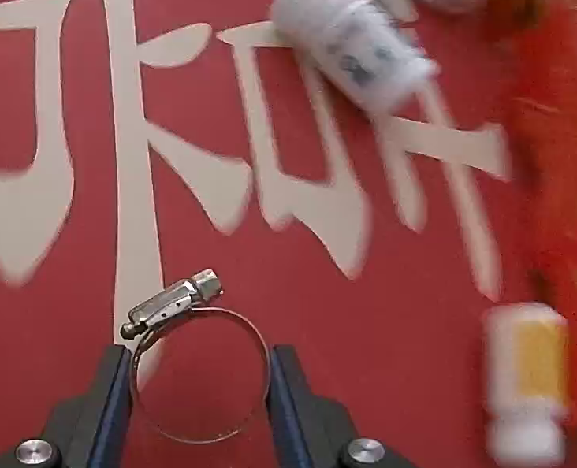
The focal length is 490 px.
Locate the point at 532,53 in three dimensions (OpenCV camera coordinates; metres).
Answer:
(0.160, -0.112, 0.267)

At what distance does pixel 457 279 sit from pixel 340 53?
0.113 meters

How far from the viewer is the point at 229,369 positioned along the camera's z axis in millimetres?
160

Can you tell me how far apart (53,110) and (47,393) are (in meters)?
0.103

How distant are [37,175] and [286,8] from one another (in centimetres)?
12.9

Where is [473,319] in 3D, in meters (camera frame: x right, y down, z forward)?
(0.086, 0.038, 0.211)

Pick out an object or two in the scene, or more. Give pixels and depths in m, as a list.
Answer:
- metal hose clamp [200, 380]: 0.155 m

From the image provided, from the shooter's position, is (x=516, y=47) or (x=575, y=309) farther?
(x=516, y=47)

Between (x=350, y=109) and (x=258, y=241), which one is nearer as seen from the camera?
(x=258, y=241)

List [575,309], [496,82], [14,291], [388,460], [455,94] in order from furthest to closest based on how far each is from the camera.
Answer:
[496,82], [455,94], [575,309], [14,291], [388,460]

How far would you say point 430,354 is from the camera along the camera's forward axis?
195 mm

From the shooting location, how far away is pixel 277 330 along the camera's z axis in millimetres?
171

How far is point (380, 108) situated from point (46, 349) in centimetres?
16.4

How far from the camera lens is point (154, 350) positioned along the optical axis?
0.497 feet

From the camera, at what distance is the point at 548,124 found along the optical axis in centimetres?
25.0

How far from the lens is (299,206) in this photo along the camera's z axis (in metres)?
0.190

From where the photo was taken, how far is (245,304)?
16.9 cm

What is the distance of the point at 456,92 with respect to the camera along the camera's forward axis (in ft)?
0.844
